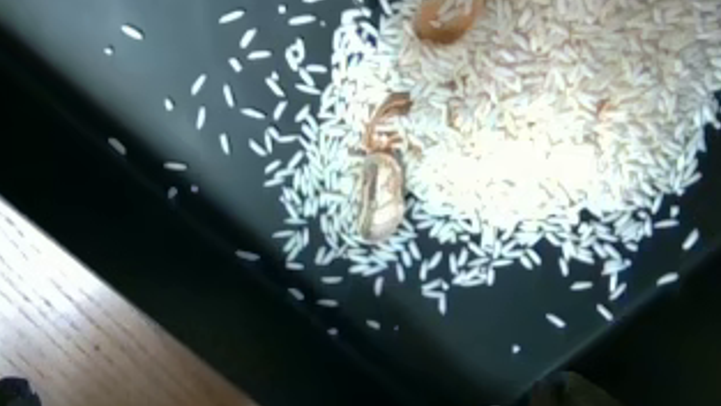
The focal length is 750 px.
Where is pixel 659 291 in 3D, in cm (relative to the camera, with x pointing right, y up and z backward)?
(8.7, -2.6, -23.2)

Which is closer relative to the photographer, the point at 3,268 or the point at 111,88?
the point at 111,88

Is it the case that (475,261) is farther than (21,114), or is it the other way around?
(475,261)

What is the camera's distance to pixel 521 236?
22.4cm

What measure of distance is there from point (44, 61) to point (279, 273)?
0.093 metres

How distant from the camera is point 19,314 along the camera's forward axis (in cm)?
23.9

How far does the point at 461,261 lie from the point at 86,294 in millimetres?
119

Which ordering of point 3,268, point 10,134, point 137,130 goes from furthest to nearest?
point 3,268 → point 137,130 → point 10,134

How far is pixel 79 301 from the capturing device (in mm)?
237

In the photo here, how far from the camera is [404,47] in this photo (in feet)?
0.652

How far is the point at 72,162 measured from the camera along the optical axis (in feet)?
0.664

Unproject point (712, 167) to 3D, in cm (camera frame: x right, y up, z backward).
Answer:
(9.6, 1.0, -21.6)

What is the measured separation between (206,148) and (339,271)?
55 mm

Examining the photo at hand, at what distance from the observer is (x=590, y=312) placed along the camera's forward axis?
0.236 m

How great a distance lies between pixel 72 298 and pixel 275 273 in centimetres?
6.8

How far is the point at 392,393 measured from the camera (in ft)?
0.811

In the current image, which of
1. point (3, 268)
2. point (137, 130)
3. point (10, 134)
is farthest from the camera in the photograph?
point (3, 268)

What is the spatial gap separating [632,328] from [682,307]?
1.5 centimetres

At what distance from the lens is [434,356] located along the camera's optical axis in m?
0.243

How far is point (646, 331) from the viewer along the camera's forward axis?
233 millimetres

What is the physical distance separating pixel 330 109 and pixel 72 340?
0.118 m

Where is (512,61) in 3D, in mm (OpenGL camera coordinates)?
(39, 37, -199)

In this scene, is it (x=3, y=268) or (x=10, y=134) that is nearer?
(x=10, y=134)
